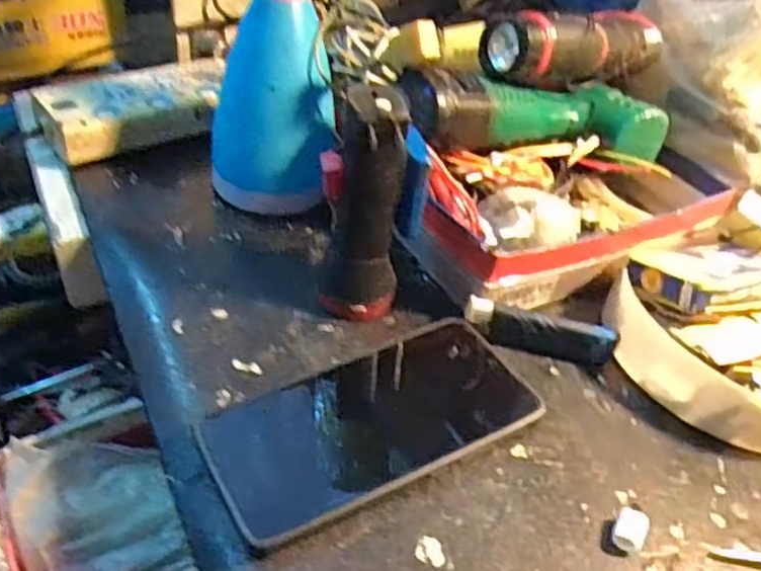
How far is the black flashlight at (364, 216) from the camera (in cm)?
37.4
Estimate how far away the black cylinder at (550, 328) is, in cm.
38.5
